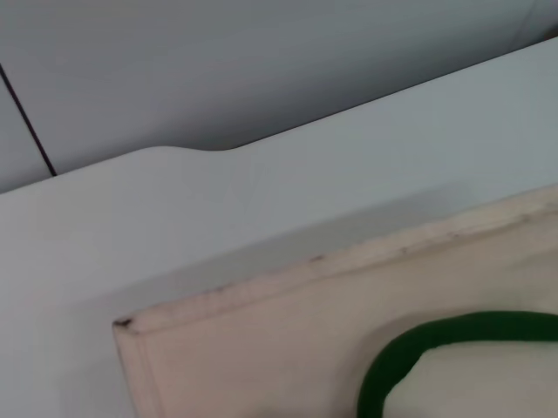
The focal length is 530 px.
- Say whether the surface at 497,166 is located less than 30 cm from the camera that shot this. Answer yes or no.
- No.
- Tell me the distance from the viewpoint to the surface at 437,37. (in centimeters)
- 40.7 cm.
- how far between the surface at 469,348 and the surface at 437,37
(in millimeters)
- 239 mm.
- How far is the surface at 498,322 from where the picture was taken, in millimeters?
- 292 mm.
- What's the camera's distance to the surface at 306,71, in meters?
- 0.371 m.
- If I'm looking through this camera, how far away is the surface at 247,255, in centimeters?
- 32.2 cm.
